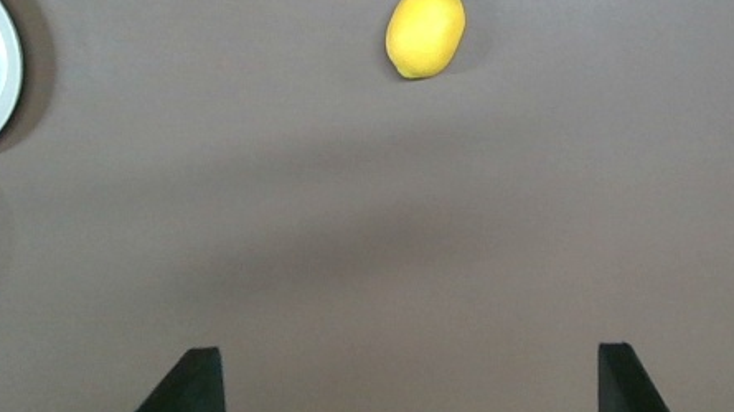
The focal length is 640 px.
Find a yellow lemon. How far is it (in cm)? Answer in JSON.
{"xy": [426, 30], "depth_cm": 52.9}
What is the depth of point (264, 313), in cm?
62.9
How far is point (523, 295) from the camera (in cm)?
62.3
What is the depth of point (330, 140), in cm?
60.0
